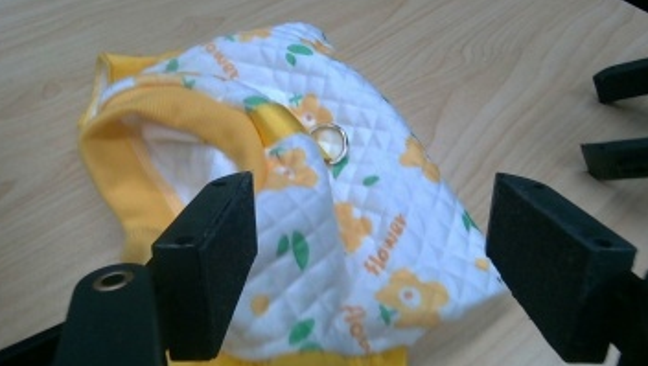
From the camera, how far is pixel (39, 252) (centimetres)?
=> 19.2
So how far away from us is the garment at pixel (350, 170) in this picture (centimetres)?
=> 19.6
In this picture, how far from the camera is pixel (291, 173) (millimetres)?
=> 163
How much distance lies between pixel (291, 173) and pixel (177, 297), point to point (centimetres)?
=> 9.6
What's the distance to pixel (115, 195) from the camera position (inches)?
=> 7.1
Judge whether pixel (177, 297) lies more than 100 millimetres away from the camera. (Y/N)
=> N
